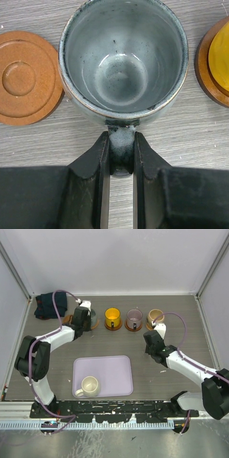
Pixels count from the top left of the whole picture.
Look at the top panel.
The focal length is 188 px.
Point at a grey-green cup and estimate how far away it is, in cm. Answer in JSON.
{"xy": [123, 57], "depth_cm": 15.5}
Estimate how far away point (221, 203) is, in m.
0.031
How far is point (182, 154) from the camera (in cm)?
21.9
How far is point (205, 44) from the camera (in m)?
0.209
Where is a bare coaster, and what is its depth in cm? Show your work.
Pixel: (17, 77)
Edges: (8, 32), (22, 124)
Size in pixels = sqrt((22 - 8)**2 + (124 - 32)**2) = 93 px
True size ~ 10.8 cm
Distance = focal length * true size / size in pixels = 188 * 10.8 / 93 = 21.8 cm
